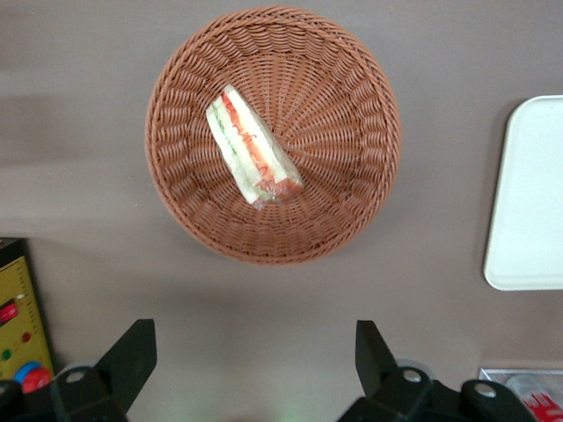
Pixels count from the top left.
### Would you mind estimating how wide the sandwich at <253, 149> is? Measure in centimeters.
5.5cm

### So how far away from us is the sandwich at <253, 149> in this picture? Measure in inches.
13.5in

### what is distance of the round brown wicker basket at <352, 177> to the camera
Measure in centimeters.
43.9cm

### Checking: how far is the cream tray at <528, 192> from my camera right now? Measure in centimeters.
45.2cm

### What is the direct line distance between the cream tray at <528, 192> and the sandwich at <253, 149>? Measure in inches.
14.7in

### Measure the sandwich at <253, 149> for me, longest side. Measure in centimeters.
14.5cm

